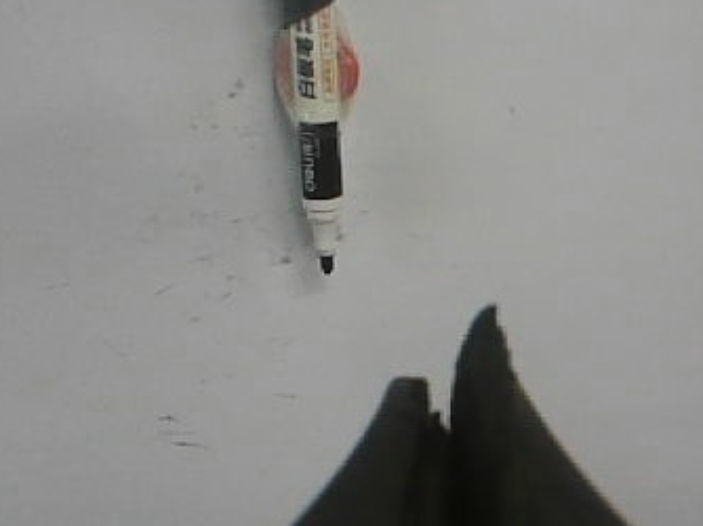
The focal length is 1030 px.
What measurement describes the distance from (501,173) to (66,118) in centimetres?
16.0

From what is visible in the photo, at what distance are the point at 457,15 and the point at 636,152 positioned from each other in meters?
0.087

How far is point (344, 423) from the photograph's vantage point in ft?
1.391

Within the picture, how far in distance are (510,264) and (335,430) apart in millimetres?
99

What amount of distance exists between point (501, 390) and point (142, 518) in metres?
0.356

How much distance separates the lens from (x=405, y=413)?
0.370 feet

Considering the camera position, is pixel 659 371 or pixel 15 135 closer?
pixel 15 135

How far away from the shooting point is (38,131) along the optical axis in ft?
1.267

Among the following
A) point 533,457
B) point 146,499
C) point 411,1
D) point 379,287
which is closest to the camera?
point 533,457

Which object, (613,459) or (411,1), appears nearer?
(411,1)

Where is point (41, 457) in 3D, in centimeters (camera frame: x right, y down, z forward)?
(-12.1, 7.6, 43.0)

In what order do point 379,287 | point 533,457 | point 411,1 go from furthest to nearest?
point 379,287, point 411,1, point 533,457

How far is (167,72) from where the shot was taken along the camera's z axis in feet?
1.240

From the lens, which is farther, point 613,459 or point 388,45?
point 613,459

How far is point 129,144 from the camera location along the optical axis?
15.25 inches

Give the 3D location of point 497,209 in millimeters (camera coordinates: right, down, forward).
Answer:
(56, -21, 394)

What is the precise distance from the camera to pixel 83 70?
0.378 metres

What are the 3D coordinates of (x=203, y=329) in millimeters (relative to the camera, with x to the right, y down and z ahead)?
(-57, 25, 411)

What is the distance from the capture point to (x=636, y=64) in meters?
0.374

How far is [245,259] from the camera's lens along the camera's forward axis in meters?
0.402

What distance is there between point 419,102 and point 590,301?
10.6 cm

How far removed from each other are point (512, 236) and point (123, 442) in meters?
0.175

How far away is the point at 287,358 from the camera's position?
0.415 meters
